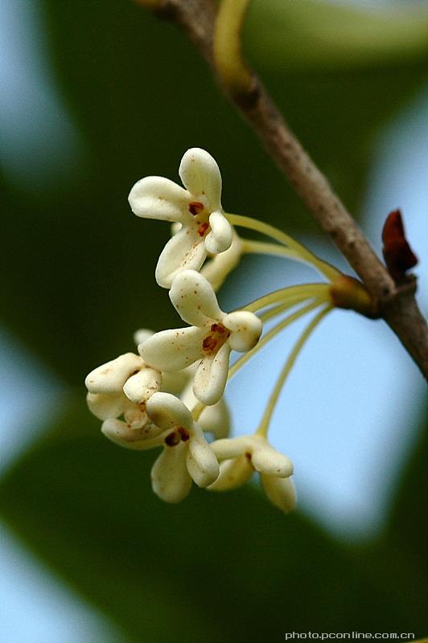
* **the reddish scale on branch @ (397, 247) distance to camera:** 4in.
